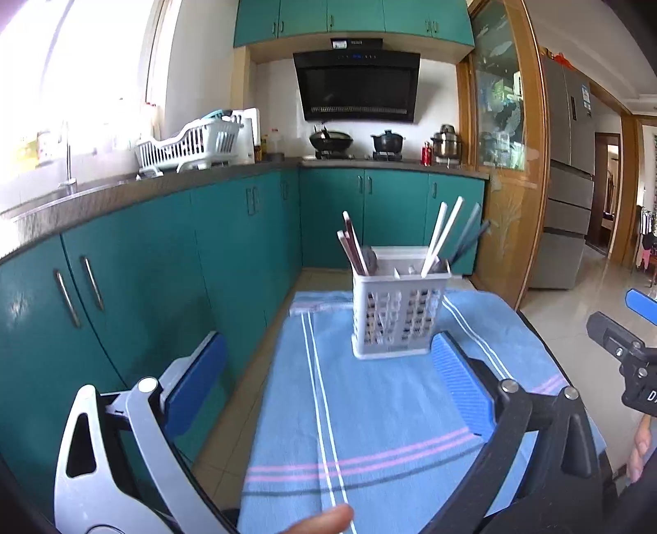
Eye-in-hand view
Out of the spot at (134, 304) and the spot at (239, 288), which one is the farther away? Answer in a sentence. Given the spot at (134, 304) and the spot at (239, 288), the farther one from the lens is the spot at (239, 288).
Camera distance of the spot at (194, 318) in cm? Answer in a sentence. The z-distance from the camera to the spot at (194, 318) is 59.1 centimetres.
How much extra depth does the spot at (427, 159) have over the spot at (200, 362) in cm? Answer in a sentence. The depth of the spot at (427, 159) exceeds that of the spot at (200, 362) by 170.8 centimetres.
Quick one: depth of the spot at (226, 238) in cm? Answer in a sentence. From the lens, the spot at (226, 238) is about 75.4 centimetres away.
